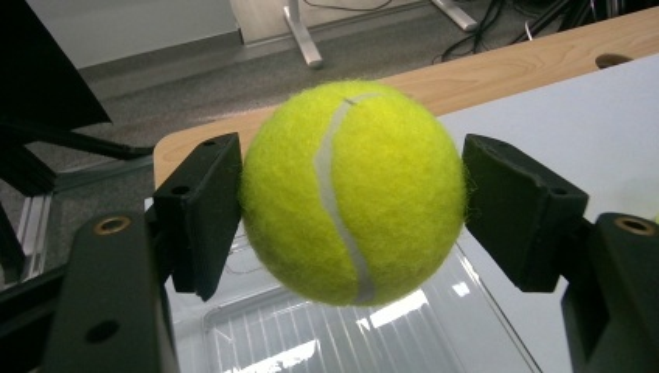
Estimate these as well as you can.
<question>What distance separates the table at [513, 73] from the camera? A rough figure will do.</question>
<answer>Approximately 16 inches.</answer>
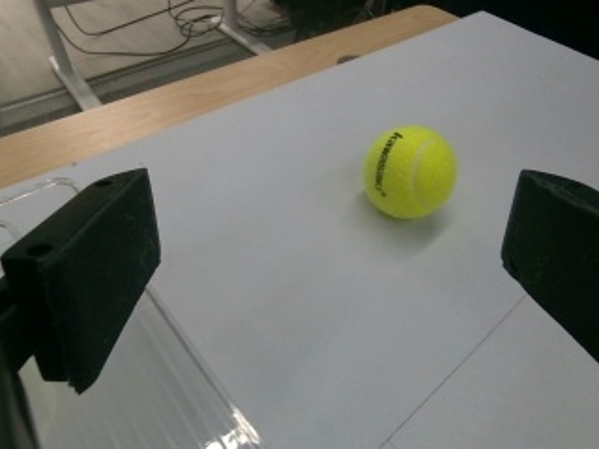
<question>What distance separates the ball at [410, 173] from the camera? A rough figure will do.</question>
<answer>Approximately 10 inches.</answer>
